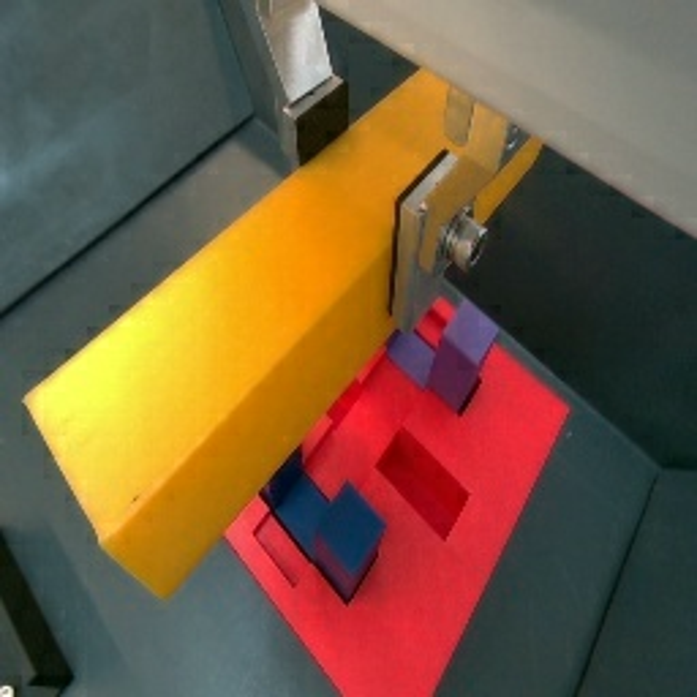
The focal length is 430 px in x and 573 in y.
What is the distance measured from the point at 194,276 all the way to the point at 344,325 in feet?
0.129

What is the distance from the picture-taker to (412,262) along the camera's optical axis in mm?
110

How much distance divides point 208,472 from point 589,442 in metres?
0.389

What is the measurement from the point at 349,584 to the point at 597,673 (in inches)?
7.95

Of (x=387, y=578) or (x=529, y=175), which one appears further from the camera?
(x=529, y=175)

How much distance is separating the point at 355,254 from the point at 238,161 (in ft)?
1.500

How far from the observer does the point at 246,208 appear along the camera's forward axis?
1.608 feet

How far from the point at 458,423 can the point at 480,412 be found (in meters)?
0.020

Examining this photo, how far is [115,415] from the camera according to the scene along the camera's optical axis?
0.088 metres

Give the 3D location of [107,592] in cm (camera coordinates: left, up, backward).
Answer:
(17.8, -14.0, -32.1)

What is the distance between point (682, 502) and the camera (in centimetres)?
33.9

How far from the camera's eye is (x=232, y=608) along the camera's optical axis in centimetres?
32.0

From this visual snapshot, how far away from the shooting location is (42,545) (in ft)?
1.093

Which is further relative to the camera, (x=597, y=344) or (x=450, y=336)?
(x=597, y=344)

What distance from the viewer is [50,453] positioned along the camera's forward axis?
364 millimetres

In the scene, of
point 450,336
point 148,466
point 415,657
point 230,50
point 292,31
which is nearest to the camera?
point 148,466

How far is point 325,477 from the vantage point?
0.318m

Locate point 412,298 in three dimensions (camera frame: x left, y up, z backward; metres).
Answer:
(-0.020, 0.011, -0.119)

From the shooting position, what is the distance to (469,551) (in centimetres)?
28.9

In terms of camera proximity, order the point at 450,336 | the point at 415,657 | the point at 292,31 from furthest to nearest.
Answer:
the point at 450,336 > the point at 415,657 > the point at 292,31

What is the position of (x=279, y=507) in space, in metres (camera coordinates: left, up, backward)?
(0.044, -0.086, -0.306)

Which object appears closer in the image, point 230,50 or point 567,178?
point 567,178
